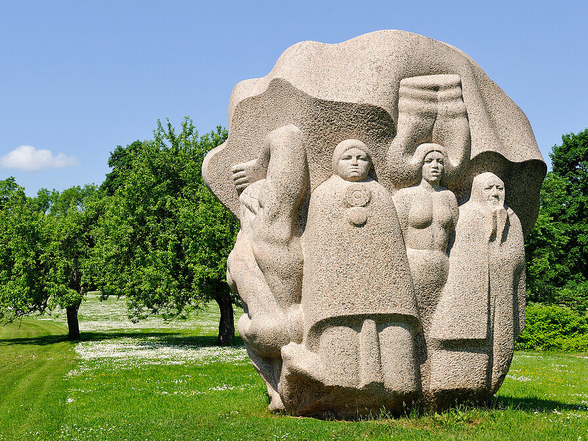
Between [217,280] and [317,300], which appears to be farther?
[217,280]

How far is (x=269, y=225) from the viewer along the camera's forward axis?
794cm

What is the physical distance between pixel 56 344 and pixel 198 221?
9667mm

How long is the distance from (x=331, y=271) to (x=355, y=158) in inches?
62.8

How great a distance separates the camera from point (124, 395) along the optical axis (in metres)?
11.7

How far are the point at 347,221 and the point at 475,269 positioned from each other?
193 centimetres

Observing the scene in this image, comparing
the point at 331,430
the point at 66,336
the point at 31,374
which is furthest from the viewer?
the point at 66,336

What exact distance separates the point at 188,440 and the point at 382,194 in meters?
4.27

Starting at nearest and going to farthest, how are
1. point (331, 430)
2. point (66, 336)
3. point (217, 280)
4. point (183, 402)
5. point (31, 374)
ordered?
point (331, 430)
point (183, 402)
point (31, 374)
point (217, 280)
point (66, 336)

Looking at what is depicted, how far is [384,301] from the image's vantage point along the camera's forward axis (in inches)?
289

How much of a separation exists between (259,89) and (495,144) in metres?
3.71

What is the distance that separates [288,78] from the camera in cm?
803

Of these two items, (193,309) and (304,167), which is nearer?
(304,167)

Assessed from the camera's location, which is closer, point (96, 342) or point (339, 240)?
point (339, 240)

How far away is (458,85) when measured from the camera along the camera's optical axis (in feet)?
27.0

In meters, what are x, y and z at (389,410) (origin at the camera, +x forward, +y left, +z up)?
(7.73, -1.30, -2.60)

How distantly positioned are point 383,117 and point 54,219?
21.6 metres

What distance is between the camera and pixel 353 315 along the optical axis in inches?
289

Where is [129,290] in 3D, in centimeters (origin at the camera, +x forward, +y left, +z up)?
(2118, 628, -268)

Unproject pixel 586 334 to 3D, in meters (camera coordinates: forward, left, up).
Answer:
(22.77, -11.67, -4.56)

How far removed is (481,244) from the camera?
7920 mm

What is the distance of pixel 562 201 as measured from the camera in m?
27.6

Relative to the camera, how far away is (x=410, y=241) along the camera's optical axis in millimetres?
7839
